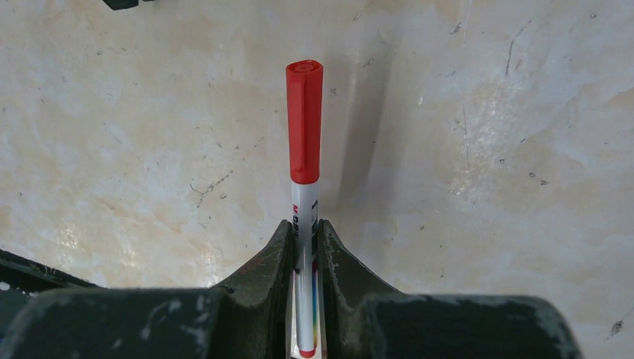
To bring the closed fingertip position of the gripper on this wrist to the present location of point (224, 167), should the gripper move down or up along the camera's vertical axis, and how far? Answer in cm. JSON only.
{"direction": "up", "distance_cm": 2.7}

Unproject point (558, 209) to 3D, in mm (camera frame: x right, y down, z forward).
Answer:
(97, 11, 129)

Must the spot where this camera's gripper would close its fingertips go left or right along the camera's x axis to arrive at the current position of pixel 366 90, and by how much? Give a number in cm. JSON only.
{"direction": "right", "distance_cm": 2.4}

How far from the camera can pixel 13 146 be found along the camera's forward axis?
0.631ft

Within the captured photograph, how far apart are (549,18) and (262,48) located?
0.106 meters

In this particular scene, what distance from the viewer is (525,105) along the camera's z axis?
0.392ft

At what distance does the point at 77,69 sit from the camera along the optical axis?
16.3 centimetres

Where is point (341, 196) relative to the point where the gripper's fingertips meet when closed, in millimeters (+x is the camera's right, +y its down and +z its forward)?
(15, -14, 1)

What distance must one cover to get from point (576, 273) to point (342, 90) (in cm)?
12.7

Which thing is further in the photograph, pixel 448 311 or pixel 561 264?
pixel 561 264

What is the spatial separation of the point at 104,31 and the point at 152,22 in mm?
28

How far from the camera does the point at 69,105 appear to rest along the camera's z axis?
172 millimetres

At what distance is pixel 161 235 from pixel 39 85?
0.103m

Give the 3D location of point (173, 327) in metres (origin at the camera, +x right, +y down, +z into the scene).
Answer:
(-0.014, 0.014, 0.031)

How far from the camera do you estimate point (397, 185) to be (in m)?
0.142

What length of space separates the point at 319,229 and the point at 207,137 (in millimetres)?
74

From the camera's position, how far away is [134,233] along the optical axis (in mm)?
191

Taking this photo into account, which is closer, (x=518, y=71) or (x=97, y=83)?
(x=518, y=71)

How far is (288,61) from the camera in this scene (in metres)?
0.136

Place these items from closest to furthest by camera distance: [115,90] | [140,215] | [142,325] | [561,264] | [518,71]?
1. [142,325]
2. [518,71]
3. [561,264]
4. [115,90]
5. [140,215]

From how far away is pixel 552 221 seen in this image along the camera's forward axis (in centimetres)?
13.1

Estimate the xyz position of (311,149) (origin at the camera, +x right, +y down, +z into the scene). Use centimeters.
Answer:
(-0.2, -1.1, 11.4)

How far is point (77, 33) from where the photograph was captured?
15.6 cm

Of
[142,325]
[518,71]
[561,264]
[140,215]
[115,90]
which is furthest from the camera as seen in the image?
[140,215]

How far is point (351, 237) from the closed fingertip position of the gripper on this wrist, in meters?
0.023

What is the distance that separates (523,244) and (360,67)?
0.102m

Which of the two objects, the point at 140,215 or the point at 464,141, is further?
the point at 140,215
